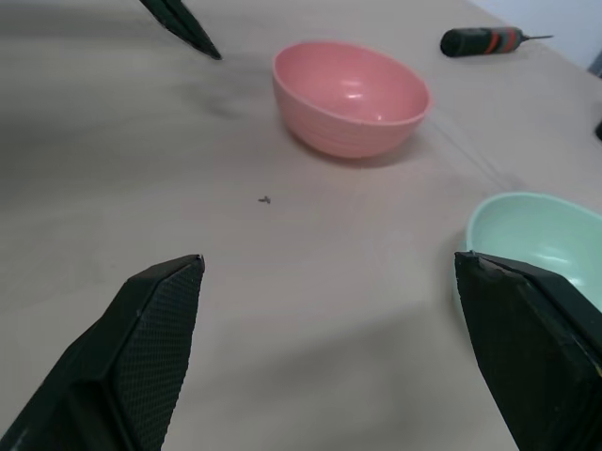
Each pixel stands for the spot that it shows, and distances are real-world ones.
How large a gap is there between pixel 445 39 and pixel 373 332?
477 mm

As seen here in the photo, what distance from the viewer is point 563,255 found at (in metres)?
0.25

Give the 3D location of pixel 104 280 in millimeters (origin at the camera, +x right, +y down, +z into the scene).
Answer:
(-109, 32, 211)

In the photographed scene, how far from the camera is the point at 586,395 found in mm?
56

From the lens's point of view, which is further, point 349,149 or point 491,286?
point 349,149

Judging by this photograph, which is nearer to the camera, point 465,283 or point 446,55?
point 465,283

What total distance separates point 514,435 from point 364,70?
1.131ft

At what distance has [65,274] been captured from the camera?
20.9 centimetres

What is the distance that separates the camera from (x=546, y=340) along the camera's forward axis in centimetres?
6.3

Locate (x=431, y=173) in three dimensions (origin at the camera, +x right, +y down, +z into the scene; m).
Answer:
(0.124, -0.046, 0.338)

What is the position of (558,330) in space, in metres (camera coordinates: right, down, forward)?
(0.044, 0.018, 0.062)

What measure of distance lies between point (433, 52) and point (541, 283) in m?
0.55

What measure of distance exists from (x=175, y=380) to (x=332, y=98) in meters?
0.32

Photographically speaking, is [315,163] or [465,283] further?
[315,163]

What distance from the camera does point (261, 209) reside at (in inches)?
10.49

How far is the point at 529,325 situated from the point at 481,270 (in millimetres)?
21

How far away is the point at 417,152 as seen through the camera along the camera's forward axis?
1.160 feet

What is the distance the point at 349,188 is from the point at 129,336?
9.93 inches

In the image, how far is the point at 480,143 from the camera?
392 mm

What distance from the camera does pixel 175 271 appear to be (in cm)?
8.4

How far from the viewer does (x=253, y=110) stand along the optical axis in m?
0.34

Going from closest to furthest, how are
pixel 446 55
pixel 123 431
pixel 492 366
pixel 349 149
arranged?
pixel 123 431
pixel 492 366
pixel 349 149
pixel 446 55

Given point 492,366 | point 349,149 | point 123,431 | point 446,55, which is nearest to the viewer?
point 123,431
